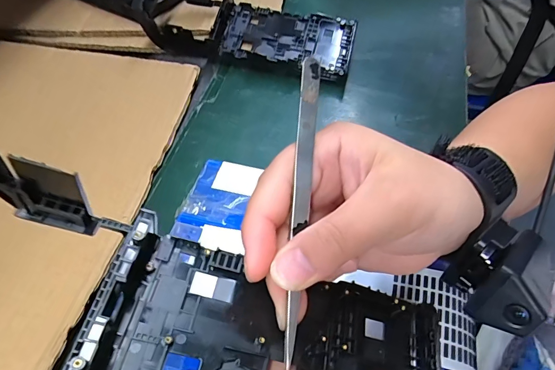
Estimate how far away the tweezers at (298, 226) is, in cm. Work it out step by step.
Edges: (312, 58), (287, 369)
Actual span parallel to the image plane ≈ 13.2 cm
Apparent span = √((312 - 287)² + (369 - 58)²) = 312 px
Focal length ≈ 370 px
Depth = focal length · actual span / apparent span = 370 · 13.2 / 312 = 15.7 cm
